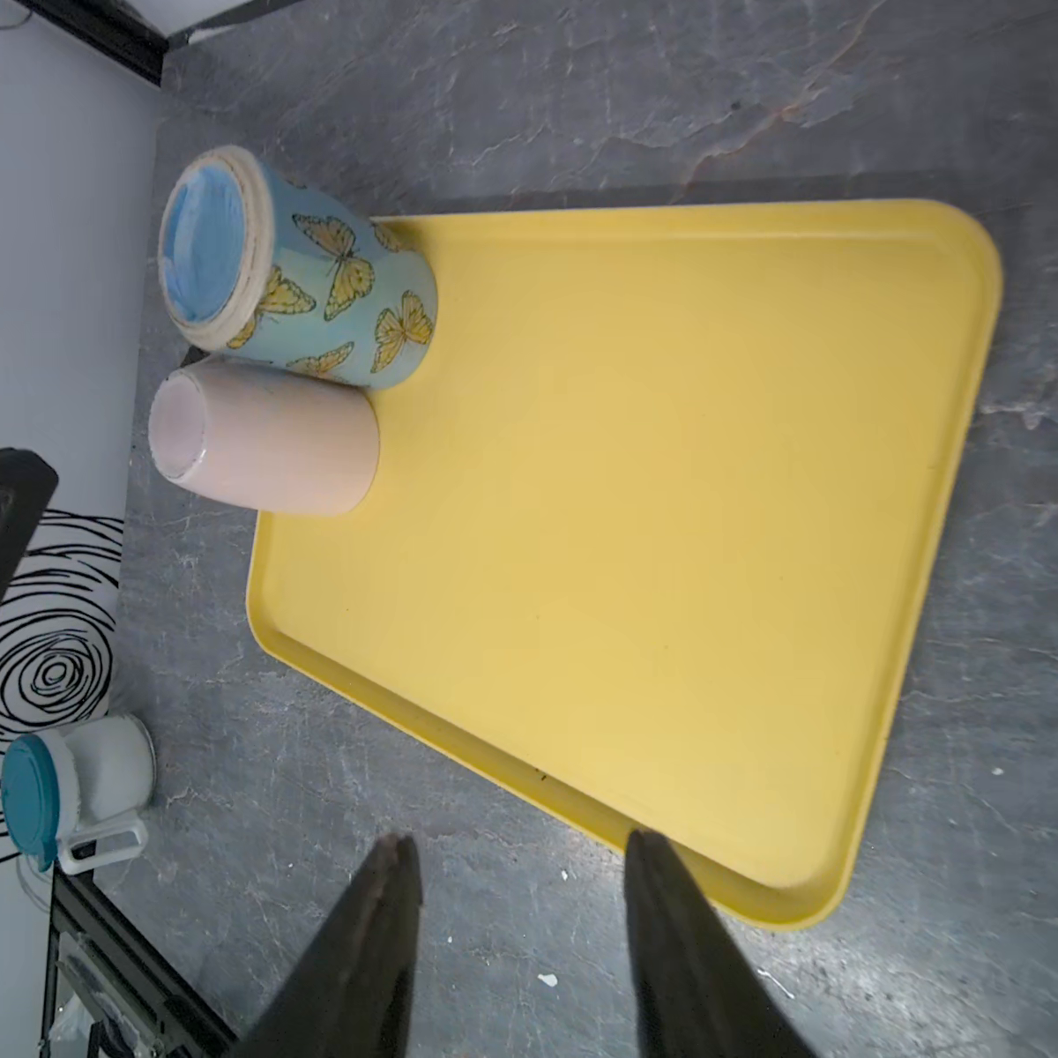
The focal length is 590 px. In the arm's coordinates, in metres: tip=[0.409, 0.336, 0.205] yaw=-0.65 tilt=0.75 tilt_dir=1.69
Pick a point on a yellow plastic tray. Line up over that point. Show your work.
Yellow plastic tray: at (619, 582)
Spot straight below the gripper: (752, 668)
Offset right in the image ≈ -0.060 m
Offset up in the image ≈ 0.032 m
Image right, in the arm's axes = (cos(yaw), sin(yaw)) = (cos(-0.65), sin(-0.65)) = (0.796, -0.605)
Image up, in the arm's axes = (-sin(yaw), cos(yaw)) = (0.605, 0.796)
Move = offset right × image right + offset up × image up = -0.060 × (0.796, -0.605) + 0.032 × (0.605, 0.796) = (-0.028, 0.062) m
Target = tip + move = (0.409, 0.336) + (-0.028, 0.062) = (0.381, 0.398) m
Distance to move = √((-0.028)² + 0.062²) = 0.068 m
Already lined up (within 0.02 m)? 0.068 ≥ 0.02, so no
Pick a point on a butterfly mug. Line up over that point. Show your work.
Butterfly mug: at (295, 284)
Spot straight below the gripper: (752, 668)
Offset right in the image ≈ -0.172 m
Offset up in the image ≈ 0.158 m
Image right, in the arm's axes = (cos(yaw), sin(yaw)) = (cos(-0.65), sin(-0.65)) = (0.796, -0.605)
Image up, in the arm's axes = (-sin(yaw), cos(yaw)) = (0.605, 0.796)
Move = offset right × image right + offset up × image up = -0.172 × (0.796, -0.605) + 0.158 × (0.605, 0.796) = (-0.041, 0.230) m
Target = tip + move = (0.409, 0.336) + (-0.041, 0.230) = (0.368, 0.566) m
Distance to move = √((-0.041)² + 0.230²) = 0.234 m
Already lined up (within 0.02 m)? 0.234 ≥ 0.02, so no
